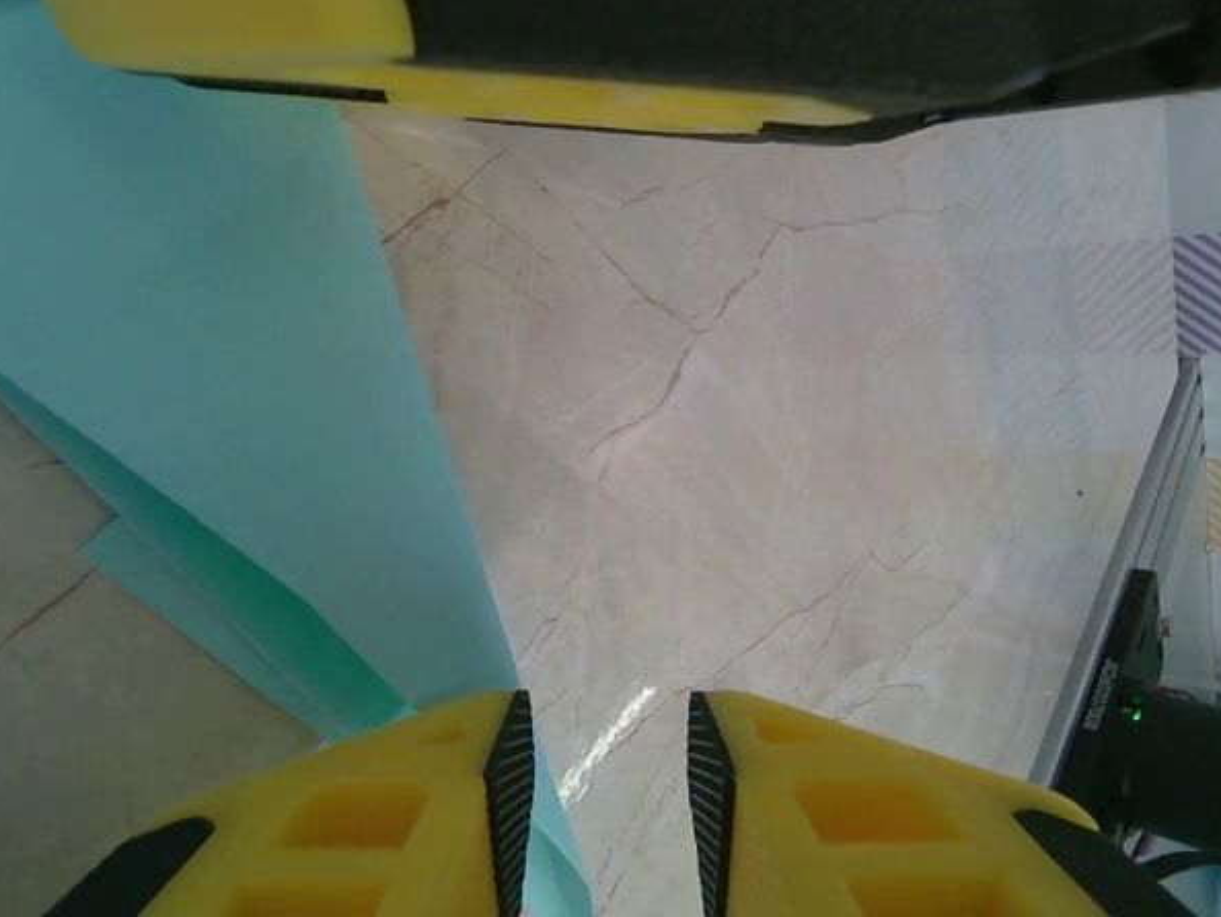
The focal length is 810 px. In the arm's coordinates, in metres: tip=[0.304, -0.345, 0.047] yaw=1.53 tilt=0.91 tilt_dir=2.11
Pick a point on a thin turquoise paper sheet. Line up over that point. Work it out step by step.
Thin turquoise paper sheet: at (173, 280)
Where the gripper would land: (464, 681)
Offset right in the image ≈ -0.037 m
Offset up in the image ≈ 0.051 m
Image right, in the arm's axes = (cos(yaw), sin(yaw)) = (cos(1.53), sin(1.53)) = (0.041, 0.999)
Image up, in the arm's axes = (-sin(yaw), cos(yaw)) = (-0.999, 0.041)
Move = offset right × image right + offset up × image up = -0.037 × (0.041, 0.999) + 0.051 × (-0.999, 0.041) = (-0.052, -0.035) m
Target = tip + move = (0.304, -0.345) + (-0.052, -0.035) = (0.252, -0.380) m
Distance to move = √((-0.052)² + (-0.035)²) = 0.063 m
Lined up before the move (within 0.02 m)? 0.063 ≥ 0.02, so no
